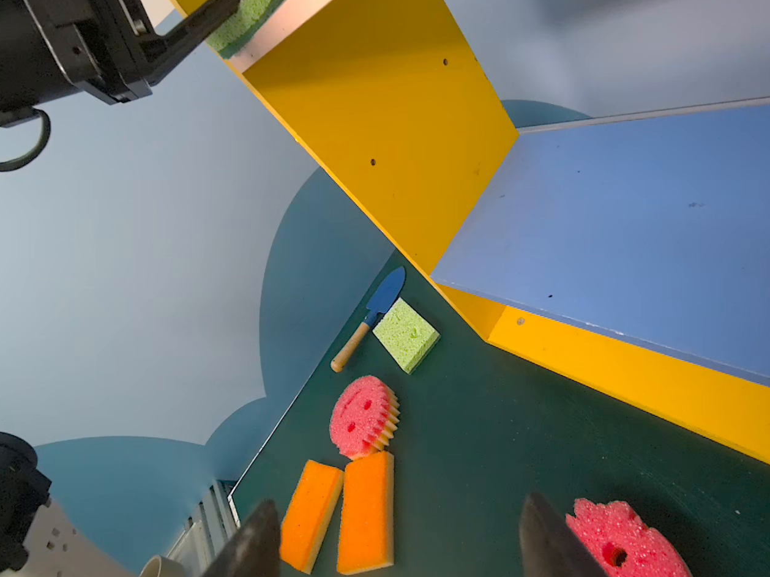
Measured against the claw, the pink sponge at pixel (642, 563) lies right.
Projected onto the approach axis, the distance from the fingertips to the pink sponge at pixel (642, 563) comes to 113 mm.
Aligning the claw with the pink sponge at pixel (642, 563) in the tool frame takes 179 mm to the right and 211 mm down.
